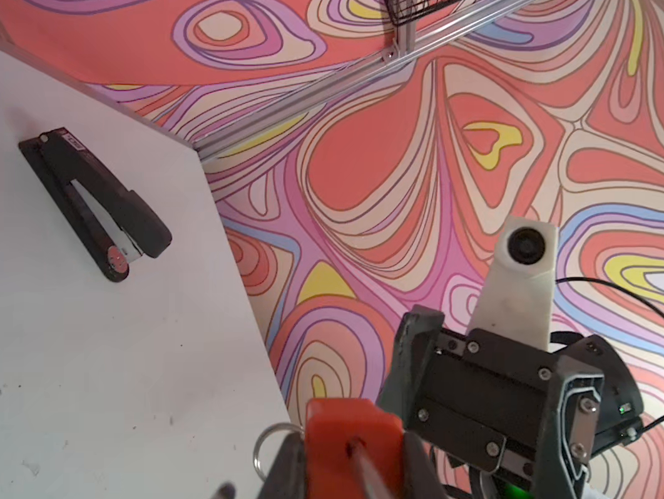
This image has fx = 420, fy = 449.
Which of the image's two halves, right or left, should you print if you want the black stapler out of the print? Right
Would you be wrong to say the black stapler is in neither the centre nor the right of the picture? No
